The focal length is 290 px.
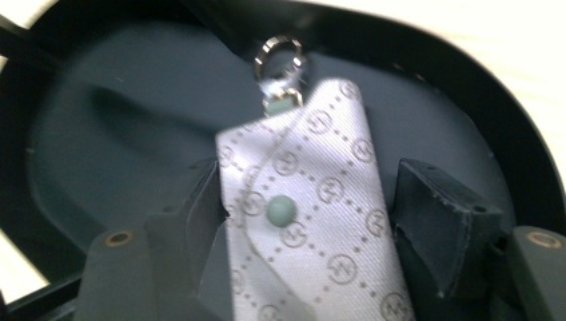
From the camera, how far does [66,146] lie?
189 millimetres

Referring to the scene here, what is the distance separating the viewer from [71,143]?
0.19 m

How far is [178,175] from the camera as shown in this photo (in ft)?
0.49

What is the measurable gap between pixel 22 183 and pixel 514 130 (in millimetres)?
259

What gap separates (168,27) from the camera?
0.578 feet

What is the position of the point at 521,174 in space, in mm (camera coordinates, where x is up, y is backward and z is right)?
(-4, -89, 74)

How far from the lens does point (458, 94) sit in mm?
102

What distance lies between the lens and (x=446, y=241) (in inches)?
2.78

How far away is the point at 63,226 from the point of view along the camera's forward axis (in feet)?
0.56

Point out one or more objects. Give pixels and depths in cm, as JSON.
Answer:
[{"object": "black tray", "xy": [100, 121], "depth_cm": 18.2}]

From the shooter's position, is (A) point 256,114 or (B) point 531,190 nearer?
(B) point 531,190

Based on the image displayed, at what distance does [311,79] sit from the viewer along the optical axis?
13.3cm

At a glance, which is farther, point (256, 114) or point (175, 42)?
point (175, 42)

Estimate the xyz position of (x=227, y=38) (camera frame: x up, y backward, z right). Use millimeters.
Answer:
(61, -146, -28)

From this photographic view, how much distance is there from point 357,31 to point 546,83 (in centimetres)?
7.0

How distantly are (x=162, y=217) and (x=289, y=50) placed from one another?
0.10m

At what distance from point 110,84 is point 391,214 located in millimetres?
184

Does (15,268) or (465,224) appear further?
(15,268)
